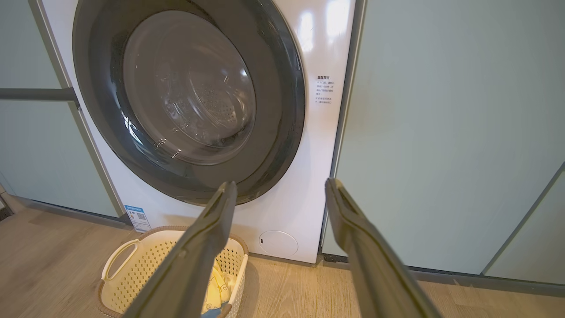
quick check: the door at pixel x=190, y=97 or the point at x=419, y=19 closer to cam?

The point at x=419, y=19 is nearer the lens.

The point at x=514, y=33 and the point at x=461, y=153: how much farther off is the second one?

Something like 98 millimetres.

Which is the far one, the point at x=176, y=260 or the point at x=508, y=126?

Looks like the point at x=508, y=126.

Roughly how far is the point at x=419, y=19 from the door at pixel x=190, y=97 in the actual scene?

Close to 425 millimetres.

Find the distance between the point at x=340, y=115 and the camera.

Looks like 397 millimetres.

I need to know if the point at x=481, y=147 is closer than 270 millimetres to the camera. Yes or no?

no

